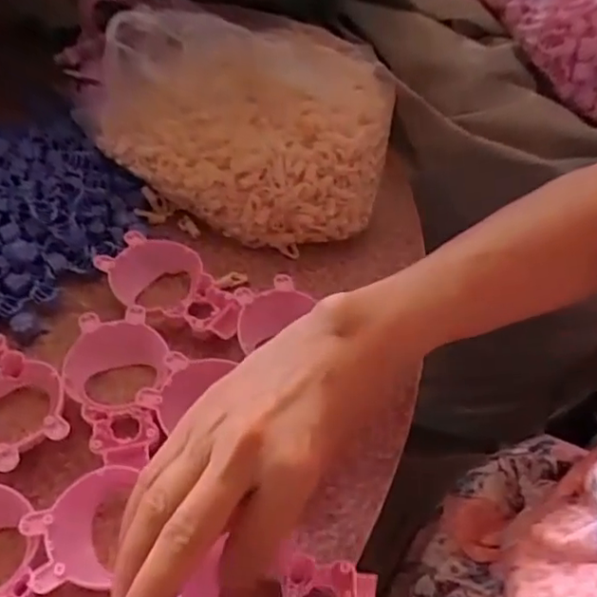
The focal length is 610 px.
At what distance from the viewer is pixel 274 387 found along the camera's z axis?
0.273 m

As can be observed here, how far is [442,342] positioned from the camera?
1.134 feet

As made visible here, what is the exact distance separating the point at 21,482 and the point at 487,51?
20.05 inches

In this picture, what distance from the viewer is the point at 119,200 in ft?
1.547

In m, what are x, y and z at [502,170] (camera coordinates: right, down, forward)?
(0.185, -0.116, 0.553)

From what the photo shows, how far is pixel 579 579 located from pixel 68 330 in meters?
0.332

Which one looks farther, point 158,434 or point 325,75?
point 325,75

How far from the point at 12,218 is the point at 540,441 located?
0.413m

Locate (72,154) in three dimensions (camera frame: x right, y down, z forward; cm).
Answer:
(-17.5, -11.1, 48.0)

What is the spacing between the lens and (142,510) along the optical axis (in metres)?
0.249

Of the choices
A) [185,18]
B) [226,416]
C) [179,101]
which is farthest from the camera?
[179,101]

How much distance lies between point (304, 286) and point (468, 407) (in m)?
0.496

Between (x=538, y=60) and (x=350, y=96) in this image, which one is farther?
(x=538, y=60)

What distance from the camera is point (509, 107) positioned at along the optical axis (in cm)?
54.2

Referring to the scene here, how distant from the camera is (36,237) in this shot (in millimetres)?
446

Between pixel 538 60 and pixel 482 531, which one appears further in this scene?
pixel 538 60

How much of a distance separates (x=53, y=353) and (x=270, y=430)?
213 millimetres

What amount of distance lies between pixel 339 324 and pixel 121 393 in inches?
6.29

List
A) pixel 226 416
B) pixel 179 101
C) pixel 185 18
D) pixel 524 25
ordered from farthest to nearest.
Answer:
pixel 524 25 → pixel 179 101 → pixel 185 18 → pixel 226 416

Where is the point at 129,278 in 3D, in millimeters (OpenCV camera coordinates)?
(-117, -14, 426)

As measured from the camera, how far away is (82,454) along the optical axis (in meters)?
0.355

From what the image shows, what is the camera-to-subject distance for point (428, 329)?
1.104 ft

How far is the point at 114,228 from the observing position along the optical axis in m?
0.459
